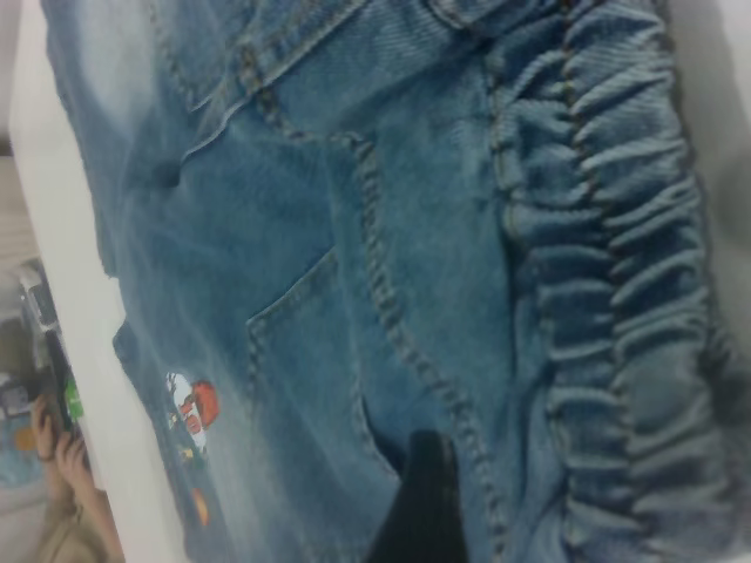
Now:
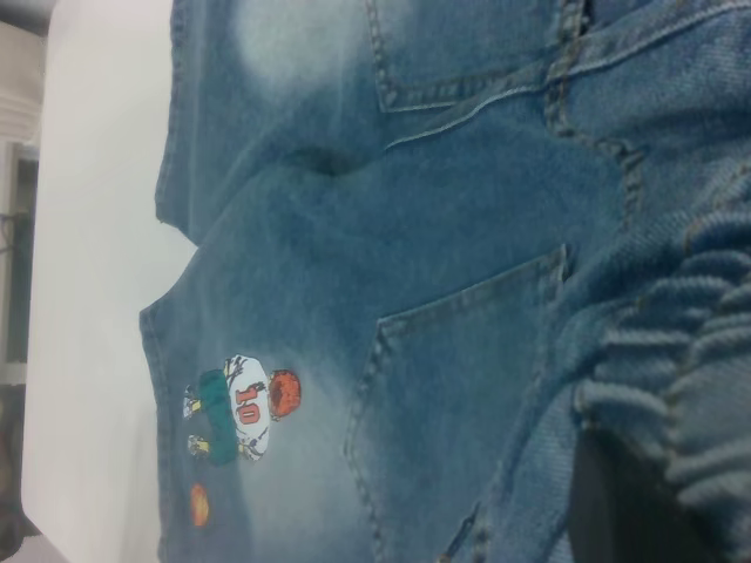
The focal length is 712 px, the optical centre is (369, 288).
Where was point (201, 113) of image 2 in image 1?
[93, 167]
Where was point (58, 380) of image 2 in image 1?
[113, 457]
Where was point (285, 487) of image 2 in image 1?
[243, 487]
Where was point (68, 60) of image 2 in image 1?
[29, 166]
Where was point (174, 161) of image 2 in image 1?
[99, 220]
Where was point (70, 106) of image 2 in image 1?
[43, 206]
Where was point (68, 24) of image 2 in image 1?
[19, 134]
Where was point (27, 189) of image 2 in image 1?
hidden
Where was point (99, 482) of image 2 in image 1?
[164, 539]
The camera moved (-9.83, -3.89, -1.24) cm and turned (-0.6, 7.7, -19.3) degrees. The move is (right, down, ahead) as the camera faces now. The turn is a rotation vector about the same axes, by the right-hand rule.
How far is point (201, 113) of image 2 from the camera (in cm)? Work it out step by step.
Same point in image 1: (93, 167)
Lens distortion: small
Corrected for the turn = (93, 167) rotated by (0.6, -7.7, 19.3) degrees = (39, 46)
Disparity in x = 39 - 201 = -162 px
Pixels from centre = 39 - 369 = -330 px
Depth = (focal length × move right - pixels from centre × move ahead) / disparity = (712 × (-9.83) - (-330) × (-1.24)) / (-162) = (-6998.96 - 409.2) / (-162) = -7408.16 / (-162) = 45.7 cm
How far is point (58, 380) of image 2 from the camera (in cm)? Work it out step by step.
Same point in image 1: (113, 457)
Lens distortion: small
Corrected for the turn = (113, 457) rotated by (0.6, -7.7, 19.3) degrees = (-43, 343)
Disparity in x = -43 - 58 = -101 px
Pixels from centre = -43 - 369 = -412 px
Depth = (focal length × move right - pixels from centre × move ahead) / disparity = (712 × (-9.83) - (-412) × (-1.24)) / (-101) = (-6998.96 - 510.88) / (-101) = -7509.84 / (-101) = 74.4 cm
